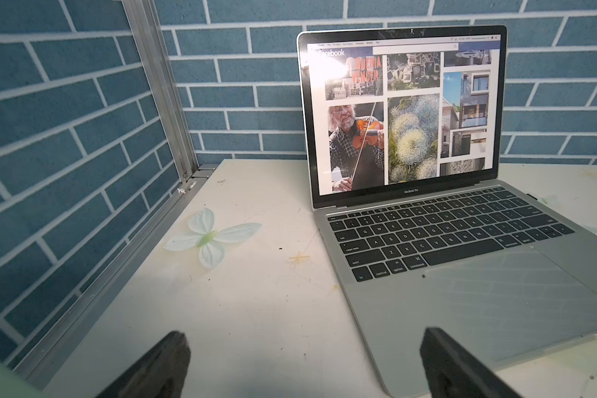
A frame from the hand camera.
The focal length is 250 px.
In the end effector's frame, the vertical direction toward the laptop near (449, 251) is down.
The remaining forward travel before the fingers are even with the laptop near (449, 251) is 0.157 m.
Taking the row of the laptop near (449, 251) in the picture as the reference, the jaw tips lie below it.
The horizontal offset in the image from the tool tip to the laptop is 0.161 m to the right.
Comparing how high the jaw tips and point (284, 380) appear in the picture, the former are higher.
